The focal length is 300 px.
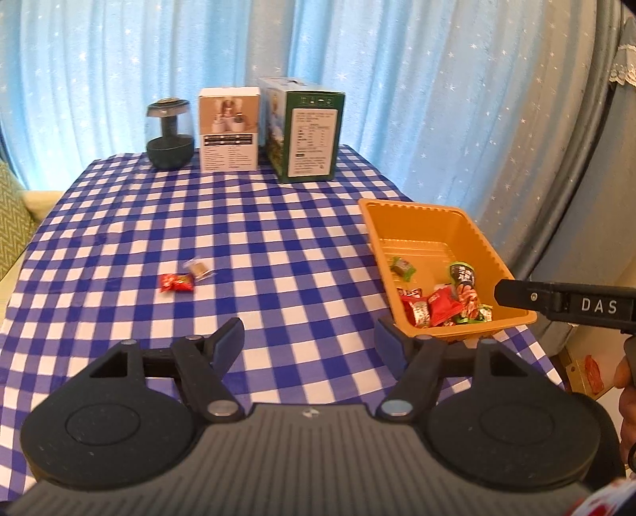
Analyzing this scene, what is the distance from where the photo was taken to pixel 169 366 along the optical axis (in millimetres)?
83

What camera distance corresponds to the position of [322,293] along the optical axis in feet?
1.306

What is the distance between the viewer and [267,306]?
370 mm

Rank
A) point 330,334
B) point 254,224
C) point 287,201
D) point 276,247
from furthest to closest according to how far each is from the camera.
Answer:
point 287,201 > point 254,224 > point 276,247 > point 330,334

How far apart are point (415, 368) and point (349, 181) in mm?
621

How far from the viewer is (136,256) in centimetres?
40.5

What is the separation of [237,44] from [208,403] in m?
0.979

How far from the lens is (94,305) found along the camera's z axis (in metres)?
0.321

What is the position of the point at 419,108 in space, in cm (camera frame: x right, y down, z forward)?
(35.1, -46.0, 82.8)

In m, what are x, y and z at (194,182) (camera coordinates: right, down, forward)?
(-0.249, -0.148, 0.594)

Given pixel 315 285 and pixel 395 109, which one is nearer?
pixel 315 285

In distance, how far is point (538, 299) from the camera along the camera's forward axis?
14.2 centimetres

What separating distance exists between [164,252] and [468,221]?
20.09 inches

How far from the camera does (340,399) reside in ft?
0.920

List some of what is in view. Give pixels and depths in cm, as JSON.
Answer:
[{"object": "table", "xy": [278, 222], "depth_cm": 50.8}, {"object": "red candy", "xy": [176, 283], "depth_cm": 35.6}, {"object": "orange tray", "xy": [433, 210], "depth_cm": 49.0}]

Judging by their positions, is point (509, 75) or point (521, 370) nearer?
point (521, 370)

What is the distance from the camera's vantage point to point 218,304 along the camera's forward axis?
0.360 meters

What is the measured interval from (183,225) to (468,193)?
1051 mm
